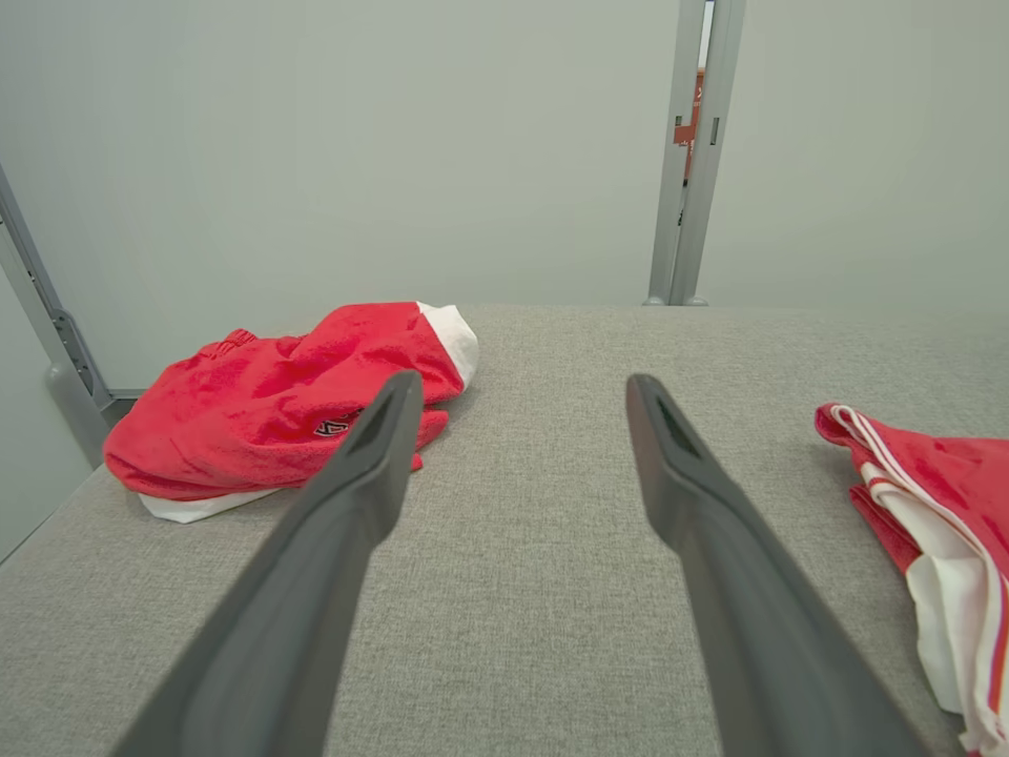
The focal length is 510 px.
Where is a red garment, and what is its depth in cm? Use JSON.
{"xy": [234, 427], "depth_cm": 25.5}
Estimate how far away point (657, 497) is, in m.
0.09
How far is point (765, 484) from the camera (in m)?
0.27
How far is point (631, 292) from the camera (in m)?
0.81
